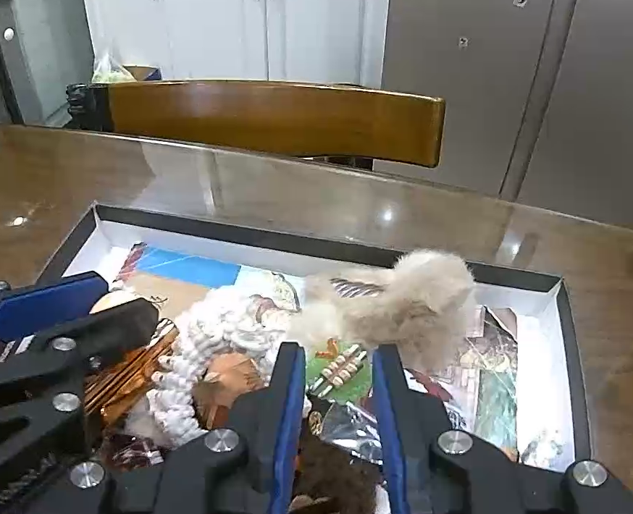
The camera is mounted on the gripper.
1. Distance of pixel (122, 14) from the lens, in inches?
Approximately 59.9 inches
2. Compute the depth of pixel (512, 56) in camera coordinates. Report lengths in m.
Approximately 0.920 metres
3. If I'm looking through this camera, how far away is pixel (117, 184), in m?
Approximately 0.366 metres
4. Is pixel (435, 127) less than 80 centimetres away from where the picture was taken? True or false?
True
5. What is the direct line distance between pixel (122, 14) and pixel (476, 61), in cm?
Approximately 143.0 centimetres
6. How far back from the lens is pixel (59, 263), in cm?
Approximately 25.1 centimetres
